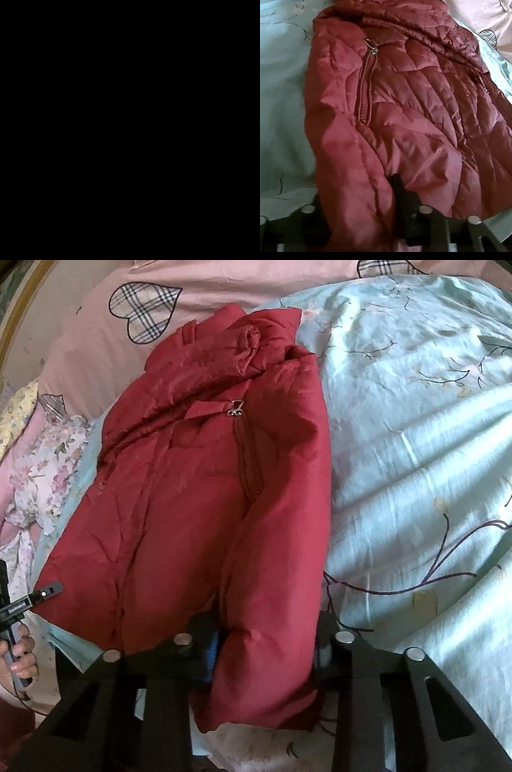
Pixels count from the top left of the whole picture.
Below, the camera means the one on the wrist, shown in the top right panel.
- viewer distance to pixel x=306, y=203: 11.9 cm.
- pixel x=433, y=47 distance to camera: 31.5 cm.
- estimated depth of pixel x=431, y=201: 13.2 cm.
- pixel x=407, y=163 camera range: 14.3 cm.
- pixel x=261, y=215/pixel x=265, y=164 closer to camera: Pixel x=261, y=215.
- straight-line distance pixel x=431, y=201 to pixel x=416, y=71: 18.0 cm.
- Euclidean pixel x=407, y=163–pixel x=433, y=47: 27.4 cm.
